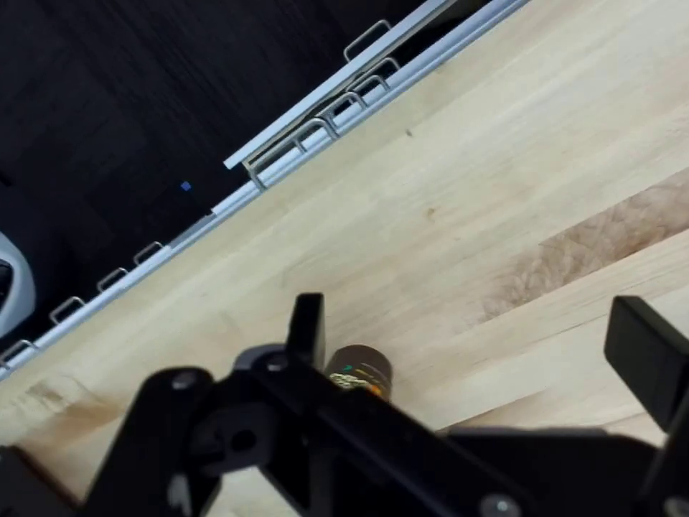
**Out of the surface at (x=397, y=30) and the counter located at (x=537, y=159), which is closer in?**
counter located at (x=537, y=159)

**Find the depth of the surface at (x=472, y=189). Measure in cm. Number only.**
38.9

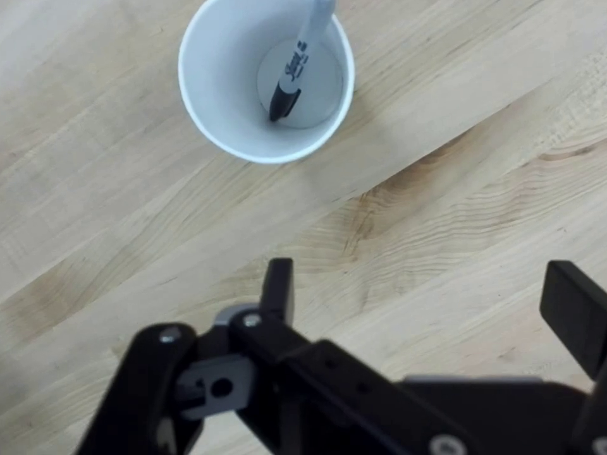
**Out of the surface at (x=61, y=309) and the black pen located at (x=300, y=63), which is closer in?**
black pen located at (x=300, y=63)

**Find the depth of the surface at (x=129, y=238). Measure in cm. Number only.**
38.7

